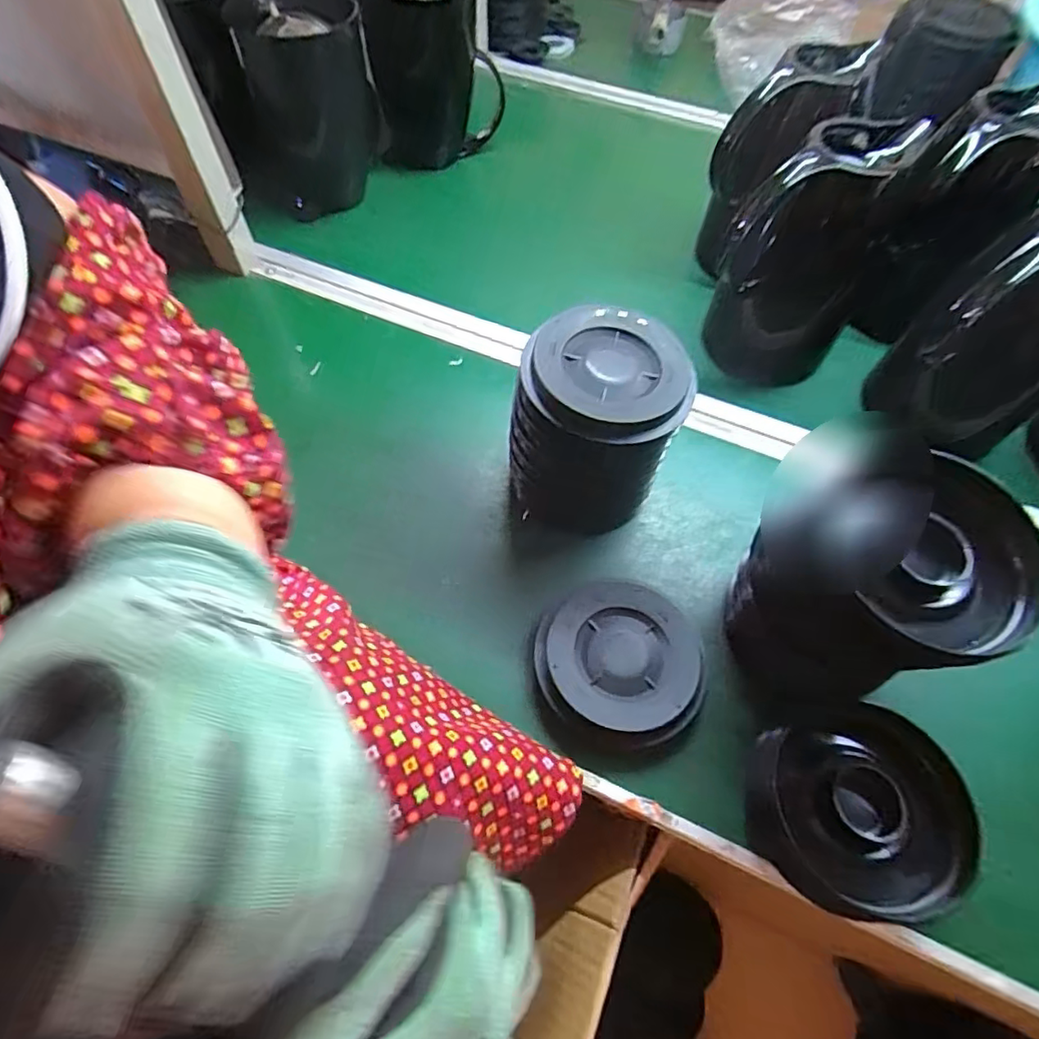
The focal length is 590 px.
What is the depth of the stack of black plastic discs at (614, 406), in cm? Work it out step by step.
Opposite edges: (600, 305), (600, 534)
Actual size ≈ 17.9 cm
Size in the image = 534 − 305 = 229 px
Distance from the camera = focal length × actual size / size in the image = 590 × 17.9 / 229 = 46.1 cm
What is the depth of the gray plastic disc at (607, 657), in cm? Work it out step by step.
Opposite edges: (618, 580), (618, 756)
Actual size ≈ 12.8 cm
Size in the image = 756 − 580 = 176 px
Distance from the camera = focal length × actual size / size in the image = 590 × 12.8 / 176 = 42.9 cm
